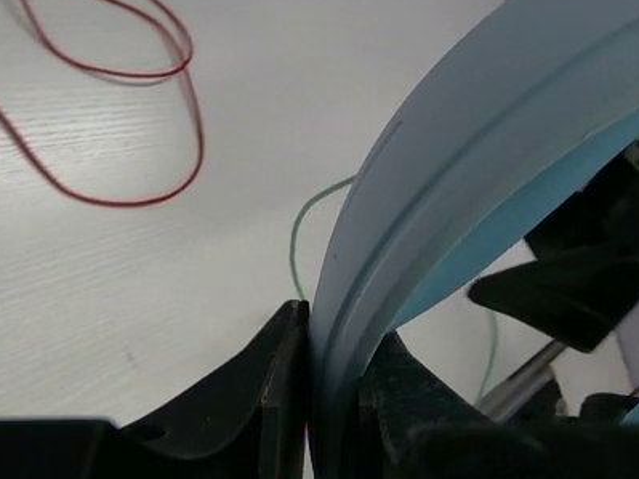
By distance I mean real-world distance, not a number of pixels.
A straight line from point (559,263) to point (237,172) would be 28 cm long.
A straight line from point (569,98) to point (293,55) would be 52 cm long.
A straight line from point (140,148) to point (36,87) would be 8 cm long.
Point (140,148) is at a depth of 46 cm.
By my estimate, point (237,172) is 51 cm from the camera.
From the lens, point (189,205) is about 48 cm away.
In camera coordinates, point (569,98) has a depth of 8 cm.
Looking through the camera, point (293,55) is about 57 cm away.
